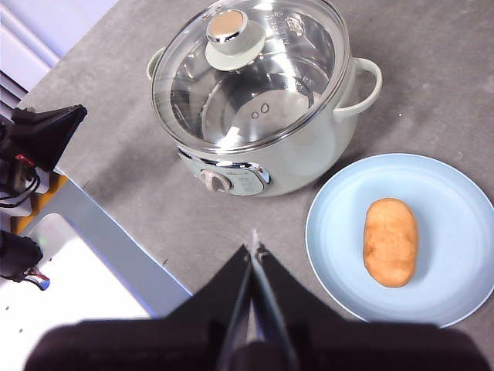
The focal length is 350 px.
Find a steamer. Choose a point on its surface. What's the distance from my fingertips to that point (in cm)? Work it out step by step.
Where the fingertips would meet: pixel (252, 251), depth ~ 13.4 cm
Steamer: pixel (309, 166), depth ~ 40.3 cm
Ahead = object depth - fingertip depth = 40.3 - 13.4 = 26.9 cm
Right of the fingertips ~ 6.5 cm
Down from the fingertips ~ -4.7 cm
Distance = sqrt(ahead**2 + right**2 + down**2) = sqrt(26.9**2 + 6.5**2 + (-4.7)**2) = 28.1 cm
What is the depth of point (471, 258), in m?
0.364
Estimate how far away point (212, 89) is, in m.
0.488
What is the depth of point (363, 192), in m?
0.428
